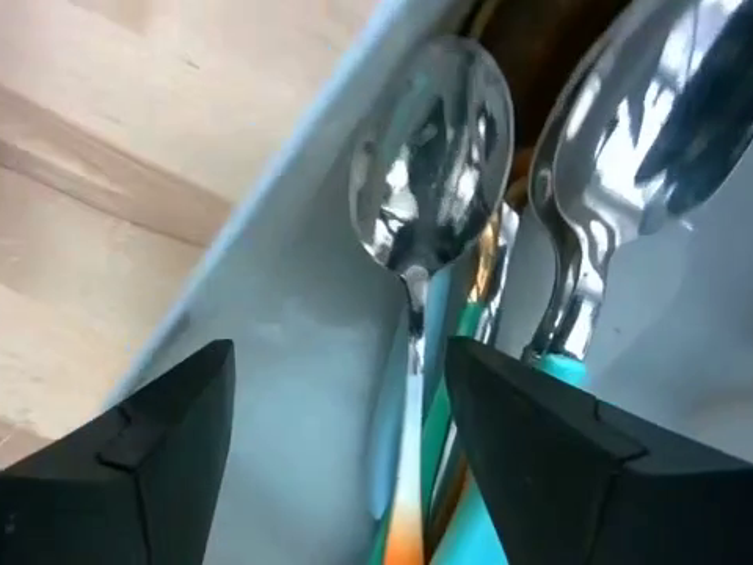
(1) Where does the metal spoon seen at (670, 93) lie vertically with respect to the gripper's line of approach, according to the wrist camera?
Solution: up by 2.2 inches
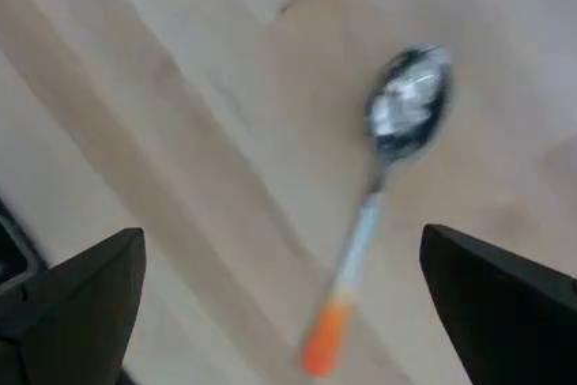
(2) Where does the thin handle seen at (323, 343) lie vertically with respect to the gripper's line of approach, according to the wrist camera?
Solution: down by 4.2 inches
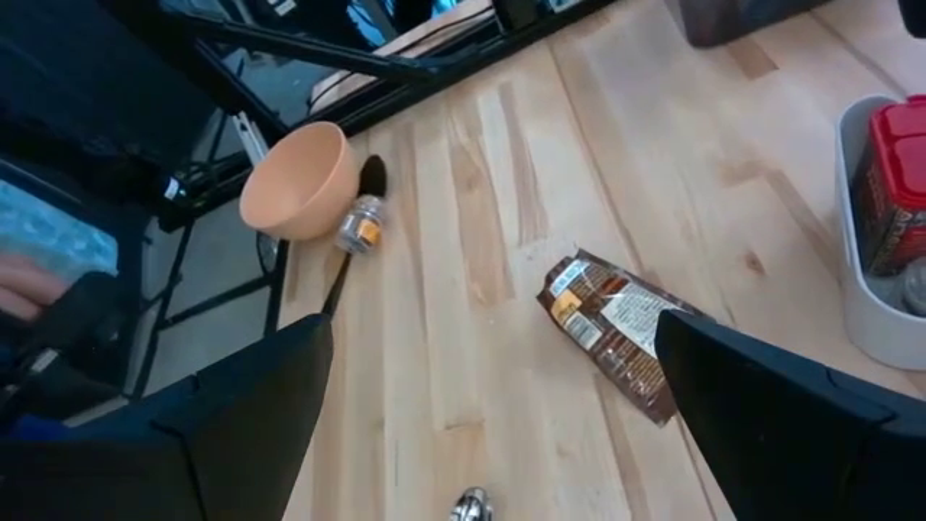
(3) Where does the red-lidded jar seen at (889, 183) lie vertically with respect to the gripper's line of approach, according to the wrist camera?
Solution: up by 0.4 inches
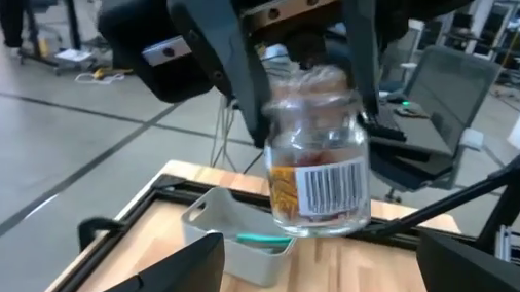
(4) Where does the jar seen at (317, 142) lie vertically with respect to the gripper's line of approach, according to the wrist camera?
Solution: up by 1.2 inches
